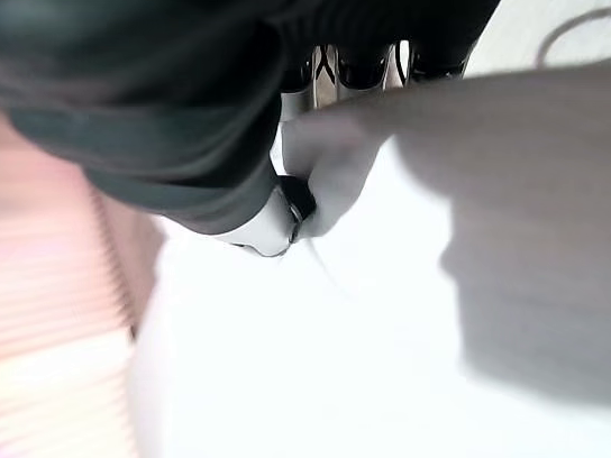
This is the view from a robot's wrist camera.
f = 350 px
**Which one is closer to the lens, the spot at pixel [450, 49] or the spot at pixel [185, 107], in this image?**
the spot at pixel [185, 107]

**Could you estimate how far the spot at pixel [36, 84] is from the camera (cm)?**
5.2cm

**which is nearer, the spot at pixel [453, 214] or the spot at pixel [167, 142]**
the spot at pixel [167, 142]

